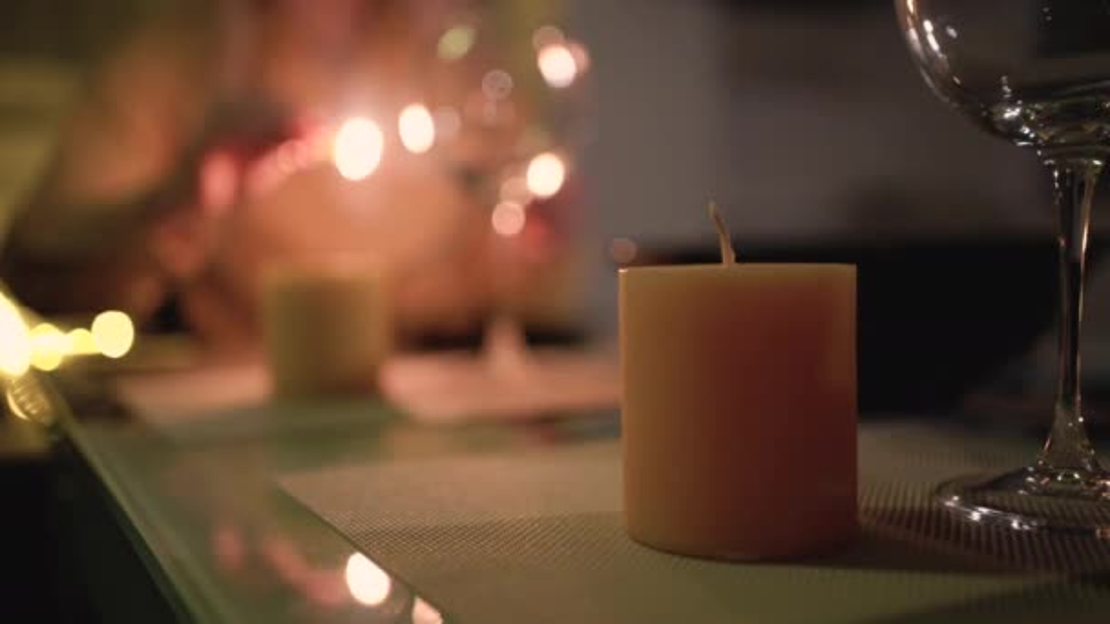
Q: what depth is the wine glass stem at (1072, 278) at
A rough figure will do. Spell it out.
A: Forty-six centimetres
Q: what depth is the surface at (1070, 522) at
A rough figure will do. Spell it out.
A: Forty-four centimetres
Q: what depth is the surface at (1092, 6) at
A rough figure will do. Spell it out.
A: Forty-three centimetres
Q: what depth is the surface at (1045, 52) at
A rough figure will do. Spell it out.
A: Forty-four centimetres
Q: what depth is the surface at (1090, 26) at
A rough figure will do. Spell it out.
A: Forty-three centimetres
